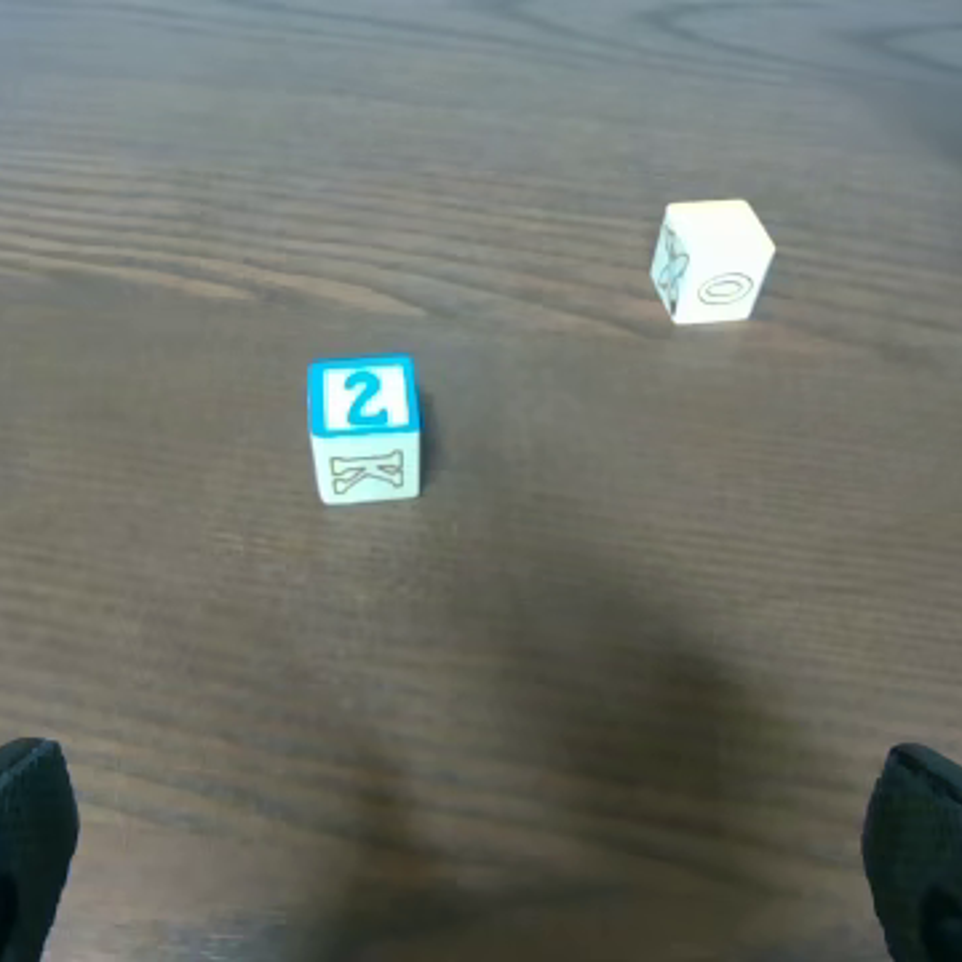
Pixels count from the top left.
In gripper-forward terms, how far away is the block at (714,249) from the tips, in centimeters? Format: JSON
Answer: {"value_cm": 22.4}
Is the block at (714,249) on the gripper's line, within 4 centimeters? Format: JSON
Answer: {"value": false}
